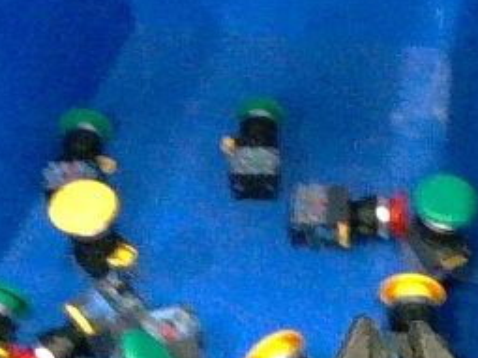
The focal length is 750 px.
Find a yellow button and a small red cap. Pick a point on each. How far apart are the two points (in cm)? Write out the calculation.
Yellow button: pixel (81, 208), depth ≈ 46.6 cm
Small red cap: pixel (377, 216), depth ≈ 49.1 cm
Difference across the image ≈ 18.7 cm
Depth difference = 49.1 - 46.6 = 2.5 cm
Distance = √(difference across the image² + depth difference²) = √(18.7² + 2.5²) = 18.9 cm
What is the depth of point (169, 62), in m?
0.67
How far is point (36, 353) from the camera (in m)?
0.40
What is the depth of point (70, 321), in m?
0.43
